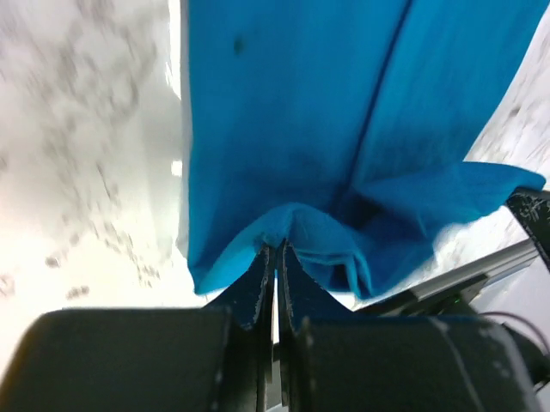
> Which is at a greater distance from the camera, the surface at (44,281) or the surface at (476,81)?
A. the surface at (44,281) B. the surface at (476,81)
B. the surface at (476,81)
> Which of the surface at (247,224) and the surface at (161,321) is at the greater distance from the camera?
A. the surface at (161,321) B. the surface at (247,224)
B. the surface at (247,224)
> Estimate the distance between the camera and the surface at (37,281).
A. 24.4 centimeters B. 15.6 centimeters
B. 15.6 centimeters
